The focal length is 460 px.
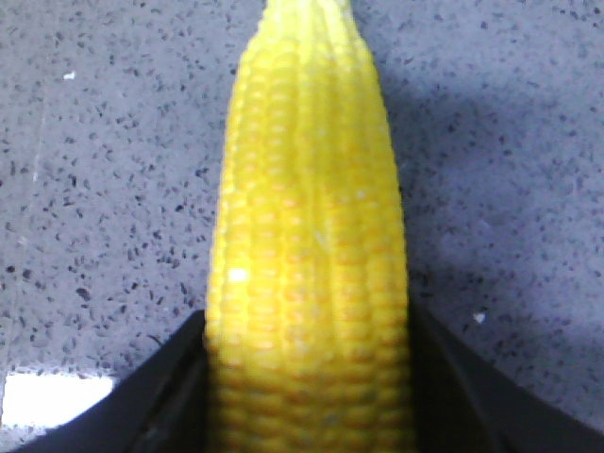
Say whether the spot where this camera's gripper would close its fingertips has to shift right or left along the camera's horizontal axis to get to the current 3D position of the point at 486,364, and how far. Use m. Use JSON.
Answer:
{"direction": "right", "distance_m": 0.029}

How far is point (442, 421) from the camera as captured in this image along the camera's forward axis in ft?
0.22

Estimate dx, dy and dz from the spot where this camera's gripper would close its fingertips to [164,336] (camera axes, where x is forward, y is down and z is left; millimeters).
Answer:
(19, 3, 42)

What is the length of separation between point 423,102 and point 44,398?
0.469 feet

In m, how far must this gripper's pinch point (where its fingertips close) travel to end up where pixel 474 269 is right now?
0.06

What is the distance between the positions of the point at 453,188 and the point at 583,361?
0.06 meters

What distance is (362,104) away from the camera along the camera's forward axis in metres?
0.11

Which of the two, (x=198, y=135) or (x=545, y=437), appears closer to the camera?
(x=545, y=437)

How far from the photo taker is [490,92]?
0.15 meters

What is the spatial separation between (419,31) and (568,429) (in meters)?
0.13

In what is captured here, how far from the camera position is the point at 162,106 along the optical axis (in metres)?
0.14

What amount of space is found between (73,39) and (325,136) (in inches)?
3.87

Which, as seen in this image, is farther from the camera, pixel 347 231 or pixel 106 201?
pixel 106 201

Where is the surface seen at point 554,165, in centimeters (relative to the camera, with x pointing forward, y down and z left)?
(14.8, -1.6, -8.1)

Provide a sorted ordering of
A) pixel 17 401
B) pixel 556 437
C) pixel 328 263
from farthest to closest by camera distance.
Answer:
pixel 17 401
pixel 328 263
pixel 556 437

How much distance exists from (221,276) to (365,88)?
5.4 cm

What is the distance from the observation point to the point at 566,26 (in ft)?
0.51

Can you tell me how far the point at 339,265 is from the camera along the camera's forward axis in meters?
0.09

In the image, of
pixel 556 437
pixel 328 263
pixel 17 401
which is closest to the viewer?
pixel 556 437

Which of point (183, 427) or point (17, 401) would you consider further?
point (17, 401)

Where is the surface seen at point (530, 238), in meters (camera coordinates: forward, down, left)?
(0.145, 0.007, -0.072)

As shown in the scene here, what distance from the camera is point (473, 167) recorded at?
0.482 feet

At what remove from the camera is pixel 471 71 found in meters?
0.15

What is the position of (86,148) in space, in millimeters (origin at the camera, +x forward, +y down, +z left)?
(143, -20, 65)

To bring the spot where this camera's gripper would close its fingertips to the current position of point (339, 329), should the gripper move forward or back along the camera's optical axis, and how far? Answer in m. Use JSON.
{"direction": "back", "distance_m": 0.029}

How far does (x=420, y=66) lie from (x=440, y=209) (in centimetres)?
4.7

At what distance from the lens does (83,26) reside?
5.82 inches
